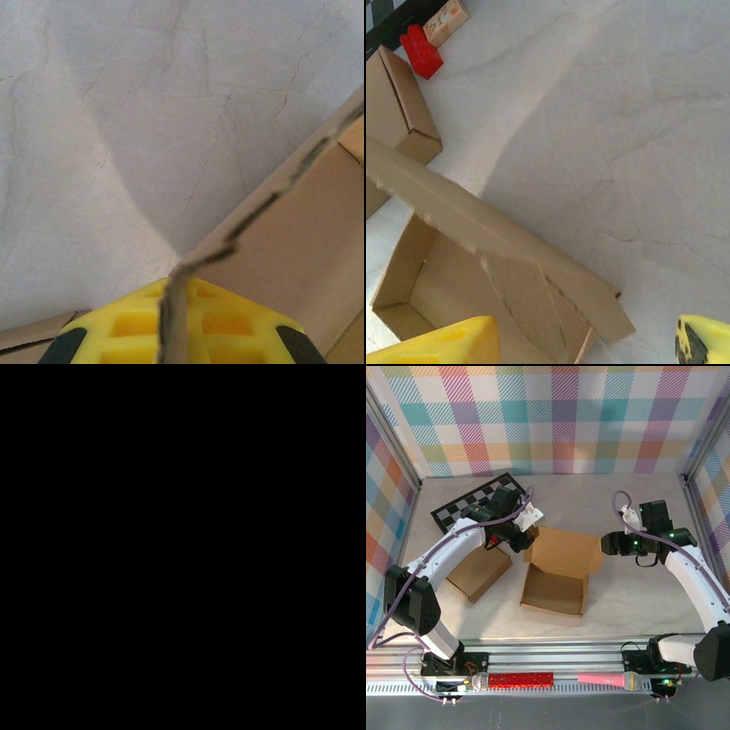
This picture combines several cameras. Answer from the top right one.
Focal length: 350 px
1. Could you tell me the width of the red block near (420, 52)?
1.3 in
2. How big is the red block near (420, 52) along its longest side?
2.5 in
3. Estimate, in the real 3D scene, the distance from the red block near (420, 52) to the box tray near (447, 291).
11.3 in
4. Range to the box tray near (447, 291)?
14.0 in
